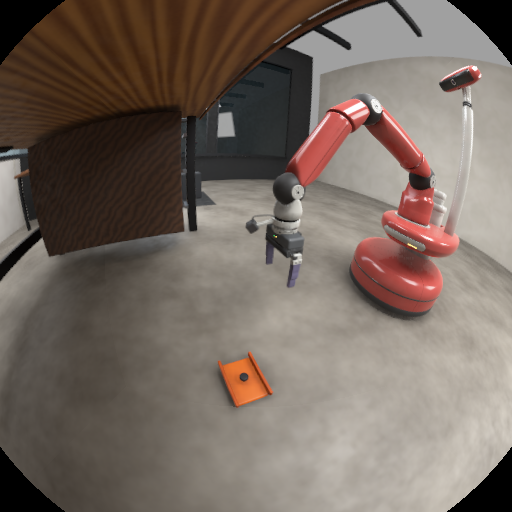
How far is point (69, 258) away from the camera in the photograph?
31.34 inches

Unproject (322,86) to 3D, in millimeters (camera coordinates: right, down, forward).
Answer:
(1899, -4839, 3748)

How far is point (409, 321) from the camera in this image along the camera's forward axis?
0.565m

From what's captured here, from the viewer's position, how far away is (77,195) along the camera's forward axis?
58.9 centimetres

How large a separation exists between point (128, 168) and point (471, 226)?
422.0 centimetres

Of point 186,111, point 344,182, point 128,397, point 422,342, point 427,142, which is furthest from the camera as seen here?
point 344,182

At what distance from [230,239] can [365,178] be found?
3.994 metres

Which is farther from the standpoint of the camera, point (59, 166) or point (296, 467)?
point (59, 166)

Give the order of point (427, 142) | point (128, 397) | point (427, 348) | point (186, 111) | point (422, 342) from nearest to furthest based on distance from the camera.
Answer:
point (128, 397) < point (427, 348) < point (422, 342) < point (186, 111) < point (427, 142)

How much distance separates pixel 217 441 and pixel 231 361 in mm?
220

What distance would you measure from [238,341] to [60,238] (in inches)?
39.71

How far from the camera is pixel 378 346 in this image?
0.485 m

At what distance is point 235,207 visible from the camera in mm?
1754

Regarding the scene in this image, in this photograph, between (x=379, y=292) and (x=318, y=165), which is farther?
(x=379, y=292)

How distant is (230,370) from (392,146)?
77.6cm

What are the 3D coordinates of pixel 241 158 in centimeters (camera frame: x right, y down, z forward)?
(-29.3, -197.3, 354.7)

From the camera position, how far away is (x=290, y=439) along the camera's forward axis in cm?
27.1

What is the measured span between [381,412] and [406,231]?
0.542 metres

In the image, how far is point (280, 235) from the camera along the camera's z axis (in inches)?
17.68

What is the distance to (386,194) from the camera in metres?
3.237

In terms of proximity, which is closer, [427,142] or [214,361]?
[214,361]

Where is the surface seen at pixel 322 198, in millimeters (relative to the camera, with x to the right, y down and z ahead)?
(946, -818, 2546)

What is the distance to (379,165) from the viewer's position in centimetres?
319.7
